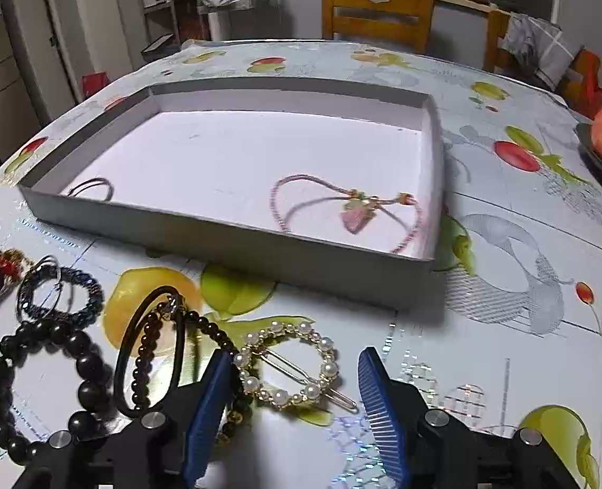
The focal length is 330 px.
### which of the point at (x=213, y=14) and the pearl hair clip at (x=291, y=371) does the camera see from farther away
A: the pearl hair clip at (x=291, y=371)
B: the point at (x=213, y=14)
B

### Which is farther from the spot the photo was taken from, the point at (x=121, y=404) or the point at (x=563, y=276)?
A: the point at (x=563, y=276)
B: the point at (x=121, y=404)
A

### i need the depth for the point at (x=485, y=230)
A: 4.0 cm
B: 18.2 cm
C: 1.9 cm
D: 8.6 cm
B

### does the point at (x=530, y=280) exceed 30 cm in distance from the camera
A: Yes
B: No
B

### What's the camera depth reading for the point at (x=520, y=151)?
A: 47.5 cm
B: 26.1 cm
B

